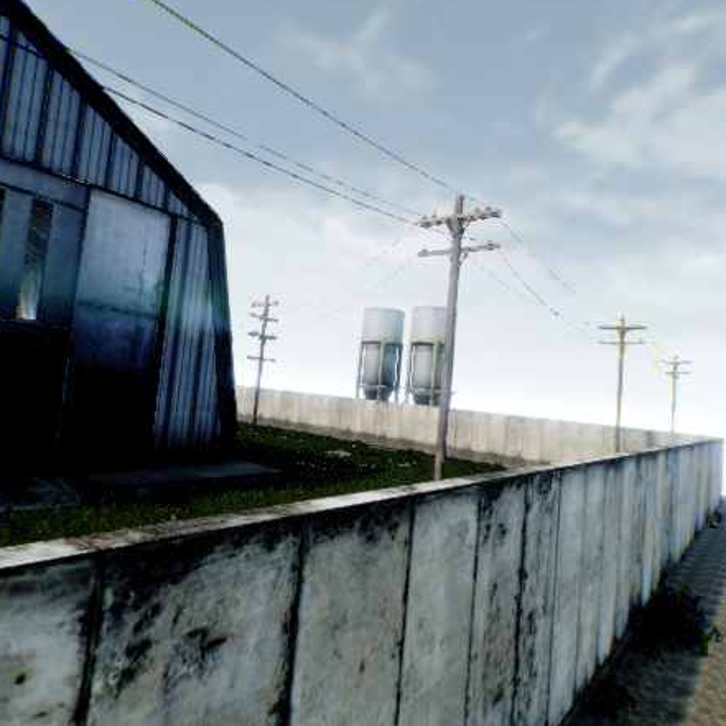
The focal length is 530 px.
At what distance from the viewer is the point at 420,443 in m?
41.4

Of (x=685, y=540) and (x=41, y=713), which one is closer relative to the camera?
(x=41, y=713)

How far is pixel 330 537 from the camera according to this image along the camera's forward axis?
3.28 meters

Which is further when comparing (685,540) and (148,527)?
(685,540)

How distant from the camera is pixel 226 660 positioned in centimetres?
265

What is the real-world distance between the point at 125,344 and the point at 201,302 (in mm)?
4117

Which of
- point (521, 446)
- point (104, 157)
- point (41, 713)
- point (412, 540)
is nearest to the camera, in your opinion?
point (41, 713)

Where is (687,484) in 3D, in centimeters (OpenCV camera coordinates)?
(1032, 388, 1790)

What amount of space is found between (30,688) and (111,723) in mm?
436

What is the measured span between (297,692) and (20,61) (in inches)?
846

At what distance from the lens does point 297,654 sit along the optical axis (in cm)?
308

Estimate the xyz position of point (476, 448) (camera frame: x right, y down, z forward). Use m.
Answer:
(7.95, 6.07, 38.68)

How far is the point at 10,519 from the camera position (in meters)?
13.5

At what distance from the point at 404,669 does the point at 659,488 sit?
11570 millimetres

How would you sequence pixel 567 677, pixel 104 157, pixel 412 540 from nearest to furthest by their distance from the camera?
1. pixel 412 540
2. pixel 567 677
3. pixel 104 157

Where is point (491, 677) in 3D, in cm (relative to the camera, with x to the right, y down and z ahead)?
(124, 310, 542)

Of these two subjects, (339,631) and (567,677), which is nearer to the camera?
(339,631)

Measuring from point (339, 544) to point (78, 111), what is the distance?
2103cm

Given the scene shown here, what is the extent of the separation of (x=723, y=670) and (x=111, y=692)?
12.1 metres

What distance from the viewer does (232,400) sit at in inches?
967

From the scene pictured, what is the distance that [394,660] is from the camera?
3.94m

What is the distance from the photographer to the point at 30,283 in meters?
36.7

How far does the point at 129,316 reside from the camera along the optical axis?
67.0ft
